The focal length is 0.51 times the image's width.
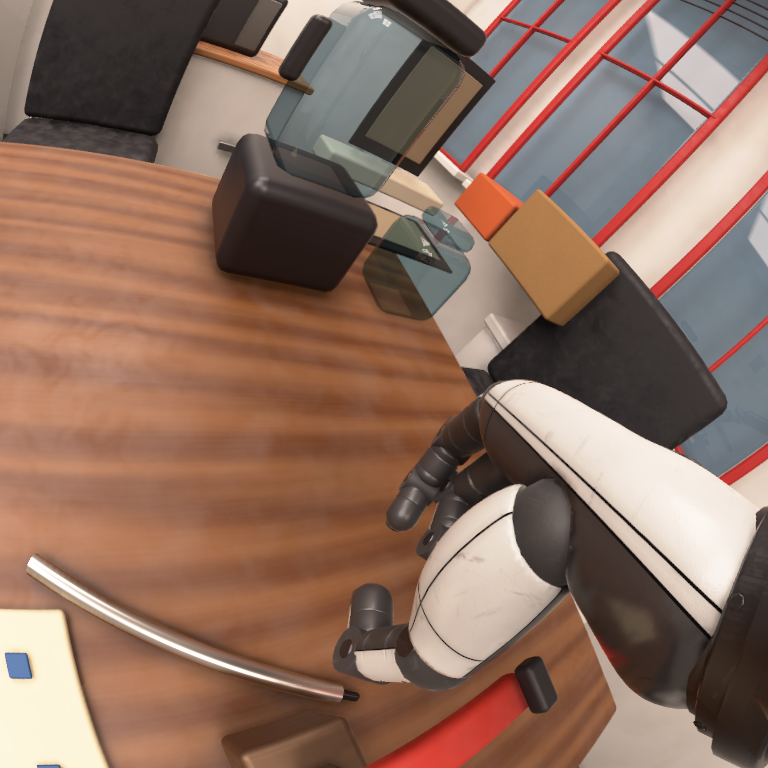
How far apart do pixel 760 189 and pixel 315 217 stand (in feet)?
4.13

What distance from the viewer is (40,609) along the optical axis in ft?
0.46

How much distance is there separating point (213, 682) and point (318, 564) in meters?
0.12

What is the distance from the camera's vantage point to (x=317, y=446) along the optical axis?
1.151 ft

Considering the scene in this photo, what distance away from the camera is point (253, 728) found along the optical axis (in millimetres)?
166

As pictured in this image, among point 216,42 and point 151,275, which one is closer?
point 151,275

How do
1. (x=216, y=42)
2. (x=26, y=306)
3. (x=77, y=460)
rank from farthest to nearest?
(x=216, y=42), (x=26, y=306), (x=77, y=460)

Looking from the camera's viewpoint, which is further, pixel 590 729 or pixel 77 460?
pixel 590 729

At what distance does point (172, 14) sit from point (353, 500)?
1.27m

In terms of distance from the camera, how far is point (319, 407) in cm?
38.1

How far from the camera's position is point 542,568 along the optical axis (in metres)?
0.09

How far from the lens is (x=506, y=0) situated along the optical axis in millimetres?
1375

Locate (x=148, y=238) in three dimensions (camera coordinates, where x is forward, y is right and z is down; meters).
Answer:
(0.375, -0.274, -0.170)

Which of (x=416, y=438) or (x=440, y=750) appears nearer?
(x=440, y=750)

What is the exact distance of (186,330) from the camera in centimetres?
33.8

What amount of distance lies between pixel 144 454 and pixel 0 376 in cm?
14.2

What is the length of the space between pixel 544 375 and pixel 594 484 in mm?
974

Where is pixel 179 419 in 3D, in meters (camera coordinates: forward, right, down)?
(0.284, -0.165, 0.029)

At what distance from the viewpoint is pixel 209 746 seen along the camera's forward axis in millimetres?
148

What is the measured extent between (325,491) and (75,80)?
1.31m

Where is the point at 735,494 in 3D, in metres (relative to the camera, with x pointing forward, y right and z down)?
(0.062, 0.082, 0.026)

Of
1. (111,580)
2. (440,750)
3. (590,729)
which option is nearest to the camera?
(440,750)

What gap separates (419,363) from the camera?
533 mm
